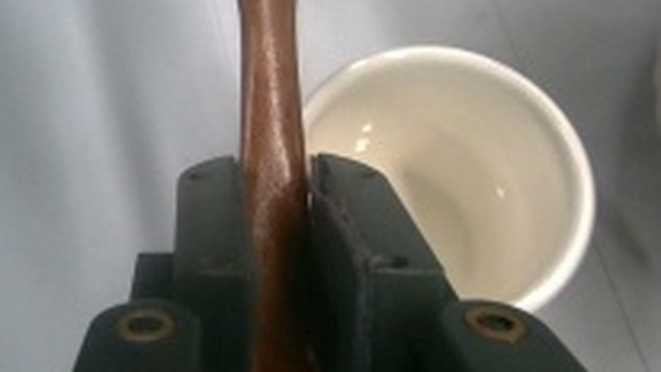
### How much more depth does the surface at x=328, y=91 have than the surface at x=145, y=293? A rough figure will do.
It's 8 cm farther away.

### the camera and the small empty white cup seen at x=457, y=168 less than 40 cm apart?
yes

### What's the spatial distance between the surface at x=145, y=293 and the small empty white cup seen at x=457, y=168? A rough figure will do.
approx 13 cm

### What's the distance to the surface at x=40, y=267 from the camera position? A rough figure will do.
Maybe 20 cm.

### Taking the surface at x=200, y=325 as the reference, how far behind it is the surface at x=117, y=56 in depth? A rough figure will do.
The surface at x=117, y=56 sits 16 cm further back.

### What's the depth of the surface at x=309, y=367 in this frame? A rough figure will do.
About 9 cm from the camera.

### For the log: distance between the surface at x=117, y=56 and the surface at x=40, y=267? A rough figure will do.
roughly 8 cm

